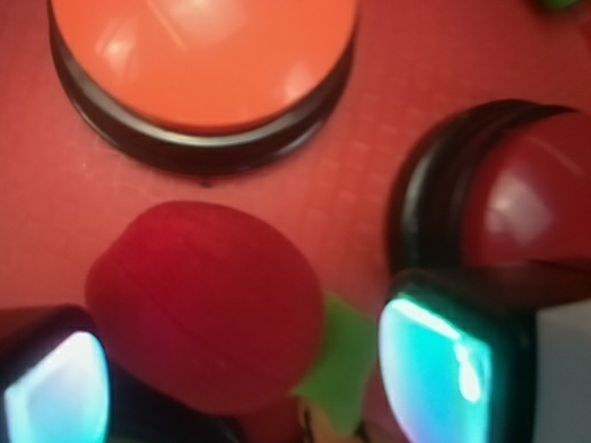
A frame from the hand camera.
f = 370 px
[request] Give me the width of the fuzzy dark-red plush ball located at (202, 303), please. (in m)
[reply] approximately 0.050 m
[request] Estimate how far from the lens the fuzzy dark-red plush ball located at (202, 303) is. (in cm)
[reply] approximately 7.2 cm
